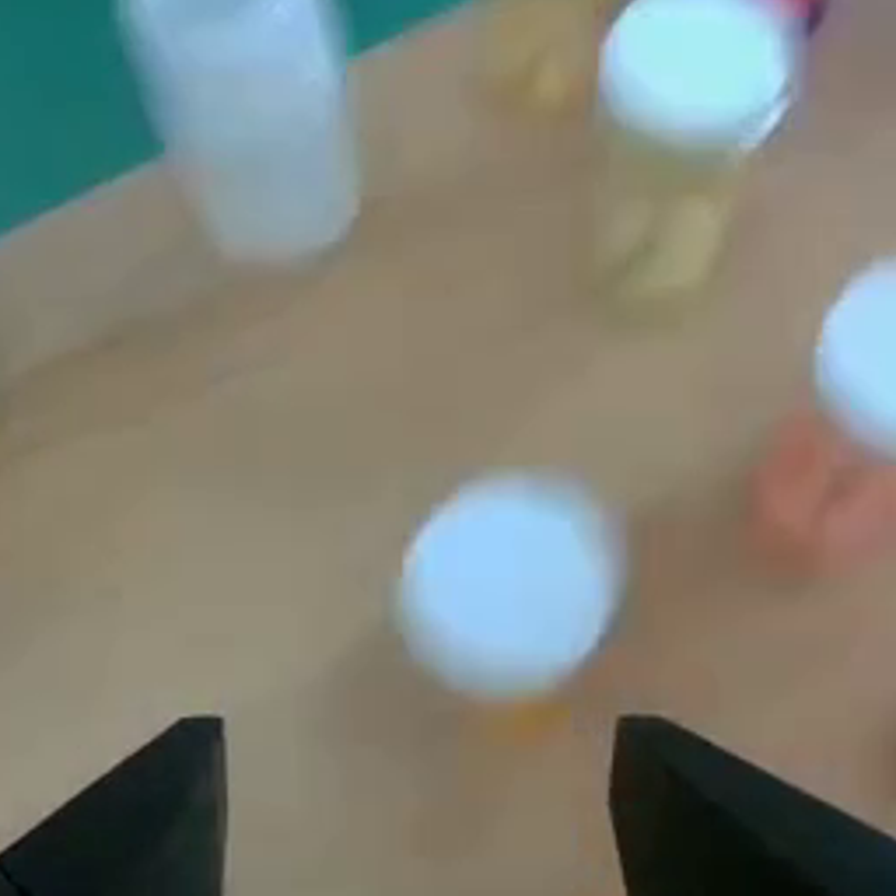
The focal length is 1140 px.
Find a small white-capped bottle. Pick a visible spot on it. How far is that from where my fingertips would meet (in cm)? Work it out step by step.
Where the fingertips would meet: pixel (449, 781), depth: about 10.9 cm
Small white-capped bottle: pixel (232, 36), depth: about 17.8 cm
Forward = object depth - fingertip depth = 17.8 - 10.9 = 6.9 cm
Right of the fingertips: about -2.7 cm
Down from the fingertips: about -10.5 cm
Total distance = sqrt(forward^2 + right^2 + down^2) = sqrt(6.9^2 + (-2.7)^2 + (-10.5)^2) = 12.9 cm
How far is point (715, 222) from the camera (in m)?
0.190
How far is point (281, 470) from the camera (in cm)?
21.6
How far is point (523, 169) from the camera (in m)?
0.229
